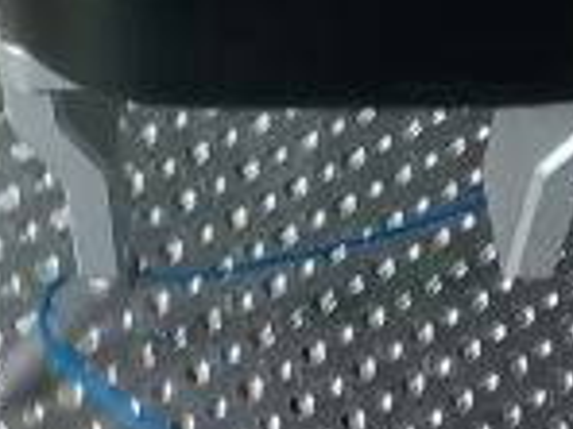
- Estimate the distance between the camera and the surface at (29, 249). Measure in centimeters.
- That's 40.0 centimeters.
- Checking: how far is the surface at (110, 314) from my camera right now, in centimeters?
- I'd estimate 40.3 centimeters.
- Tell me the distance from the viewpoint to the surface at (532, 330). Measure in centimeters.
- I'd estimate 46.0 centimeters.
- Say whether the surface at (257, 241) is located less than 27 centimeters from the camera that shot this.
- no
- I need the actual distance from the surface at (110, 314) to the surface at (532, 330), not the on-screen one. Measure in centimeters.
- Close to 16.6 centimeters.
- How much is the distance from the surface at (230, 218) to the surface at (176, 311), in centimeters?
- Straight line: 4.3 centimeters.
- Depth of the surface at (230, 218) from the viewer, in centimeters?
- The depth is 43.2 centimeters.
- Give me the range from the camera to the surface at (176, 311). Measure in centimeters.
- Roughly 41.2 centimeters from the viewpoint.
